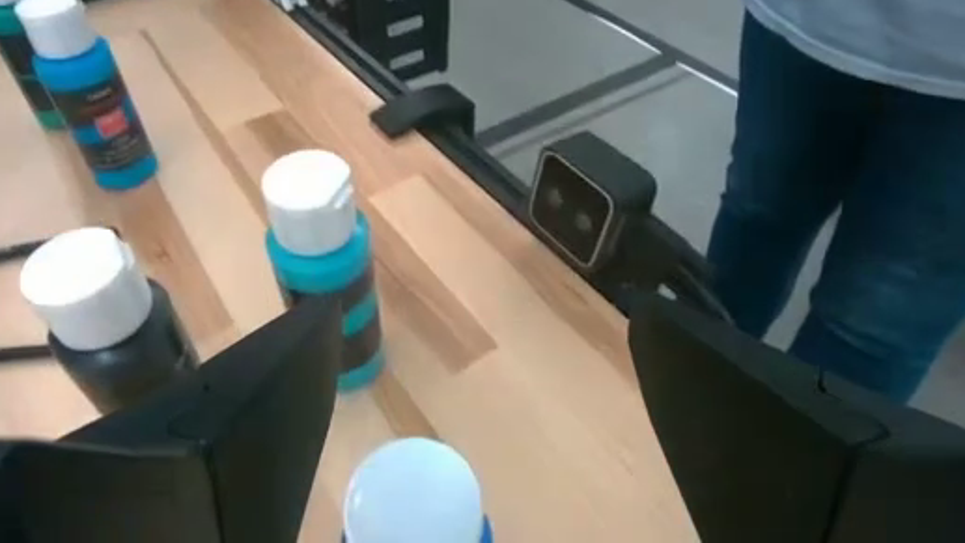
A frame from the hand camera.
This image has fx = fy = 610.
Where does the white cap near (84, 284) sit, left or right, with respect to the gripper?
Left

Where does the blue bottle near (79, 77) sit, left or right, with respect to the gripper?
Left

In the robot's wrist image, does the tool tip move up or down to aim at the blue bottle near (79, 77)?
Up

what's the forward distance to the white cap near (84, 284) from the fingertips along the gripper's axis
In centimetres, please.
~4.2 cm

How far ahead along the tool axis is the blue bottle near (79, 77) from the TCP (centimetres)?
~18.7 cm

